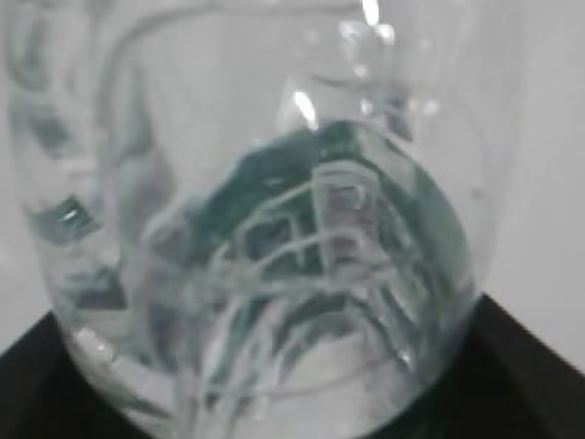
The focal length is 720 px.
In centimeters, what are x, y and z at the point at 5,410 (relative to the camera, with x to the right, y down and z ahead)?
(-3.2, 2.1, 8.1)

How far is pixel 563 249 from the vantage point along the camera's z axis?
397 mm

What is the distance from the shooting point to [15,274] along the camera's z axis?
26.3 cm

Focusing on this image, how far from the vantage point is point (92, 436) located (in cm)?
10.7

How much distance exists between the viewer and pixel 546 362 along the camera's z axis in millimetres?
94

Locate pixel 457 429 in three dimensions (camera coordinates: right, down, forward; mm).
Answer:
(24, 31, 110)

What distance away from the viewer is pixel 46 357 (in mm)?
92

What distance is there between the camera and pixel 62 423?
0.307 feet

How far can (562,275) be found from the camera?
0.394 metres

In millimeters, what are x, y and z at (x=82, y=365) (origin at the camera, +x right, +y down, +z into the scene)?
(-29, 20, 100)

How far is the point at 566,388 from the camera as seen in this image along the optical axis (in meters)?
0.088

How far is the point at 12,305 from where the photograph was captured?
268mm
